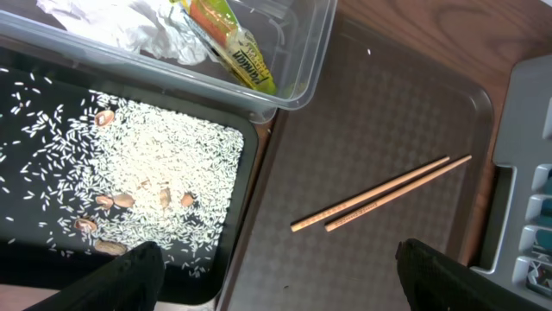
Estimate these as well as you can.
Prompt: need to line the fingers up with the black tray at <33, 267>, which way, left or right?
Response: left

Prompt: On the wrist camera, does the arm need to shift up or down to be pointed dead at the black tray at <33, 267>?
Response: down

